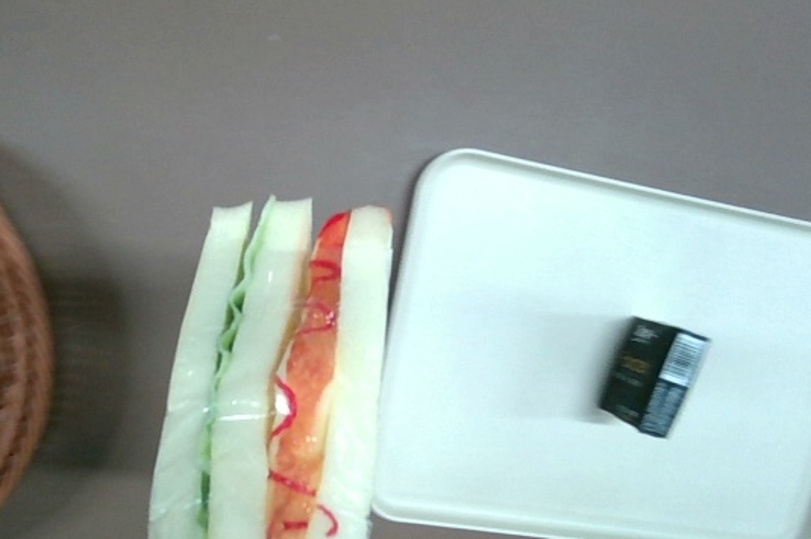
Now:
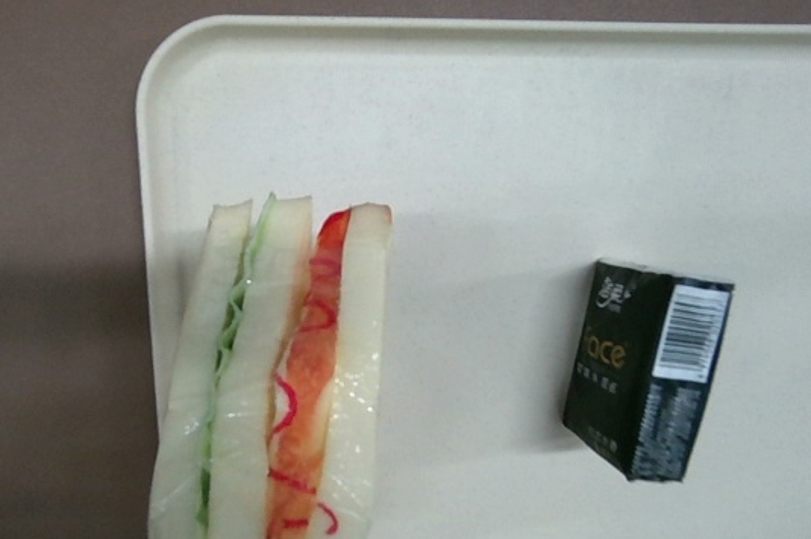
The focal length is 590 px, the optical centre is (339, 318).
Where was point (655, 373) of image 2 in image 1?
[661, 377]
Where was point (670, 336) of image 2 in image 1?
[672, 359]
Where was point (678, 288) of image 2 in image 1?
[679, 334]
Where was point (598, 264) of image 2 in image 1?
[634, 317]
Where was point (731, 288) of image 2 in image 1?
[709, 340]
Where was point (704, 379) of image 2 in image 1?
[685, 384]
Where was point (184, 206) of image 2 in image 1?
[419, 241]
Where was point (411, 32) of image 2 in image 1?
[560, 172]
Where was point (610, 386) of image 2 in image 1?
[634, 382]
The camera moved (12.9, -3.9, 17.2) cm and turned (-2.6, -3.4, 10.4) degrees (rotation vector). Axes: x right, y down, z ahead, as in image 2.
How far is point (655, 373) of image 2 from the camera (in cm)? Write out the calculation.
In image 1: (661, 377)
Lens distortion: small
Corrected for the turn = (661, 377) rotated by (2.6, 3.4, -10.4) degrees = (711, 288)
Parallax in y = 288 - 373 = -85 px
Pixels from centre = 288 - 318 = -30 px
Depth = (focal length · move down - pixels from centre · move ahead) / parallax = (590 · (-3.9) - (-30) · 17.2) / (-85) = (-2301 - (-516)) / (-85) = -1785 / (-85) = 21.0 cm
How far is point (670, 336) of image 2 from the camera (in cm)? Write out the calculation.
In image 1: (672, 359)
Lens distortion: small
Corrected for the turn = (672, 359) rotated by (2.6, 3.4, -10.4) degrees = (719, 267)
Parallax in y = 267 - 336 = -69 px
Pixels from centre = 267 - 318 = -51 px
Depth = (focal length · move down - pixels from centre · move ahead) / parallax = (590 · (-3.9) - (-51) · 17.2) / (-69) = (-2301 - (-877.2)) / (-69) = -1423.8 / (-69) = 20.6 cm
